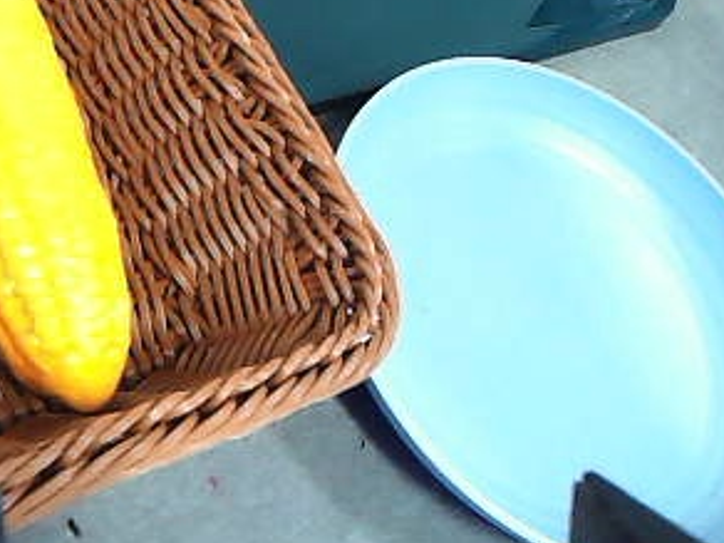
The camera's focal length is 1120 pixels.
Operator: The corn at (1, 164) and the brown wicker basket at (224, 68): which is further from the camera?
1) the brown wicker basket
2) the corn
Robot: 1
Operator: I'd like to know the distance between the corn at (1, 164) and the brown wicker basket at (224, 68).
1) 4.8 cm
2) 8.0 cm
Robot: 2
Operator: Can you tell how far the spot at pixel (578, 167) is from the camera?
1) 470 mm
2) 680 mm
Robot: 1
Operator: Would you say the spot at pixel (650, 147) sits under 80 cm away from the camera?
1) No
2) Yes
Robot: 2
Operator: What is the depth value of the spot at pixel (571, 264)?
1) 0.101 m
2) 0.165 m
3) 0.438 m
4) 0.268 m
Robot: 3
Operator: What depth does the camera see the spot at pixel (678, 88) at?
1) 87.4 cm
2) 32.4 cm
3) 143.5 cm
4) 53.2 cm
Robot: 4
